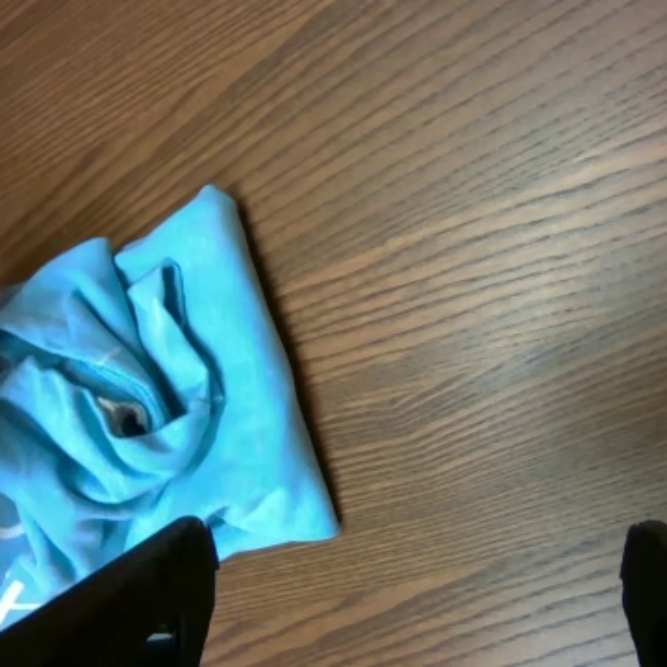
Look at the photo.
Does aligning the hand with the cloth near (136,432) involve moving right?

No.

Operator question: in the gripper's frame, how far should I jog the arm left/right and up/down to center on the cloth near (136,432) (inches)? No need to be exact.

6 to the left, 4 down

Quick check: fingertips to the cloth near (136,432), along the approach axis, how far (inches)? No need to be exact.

7

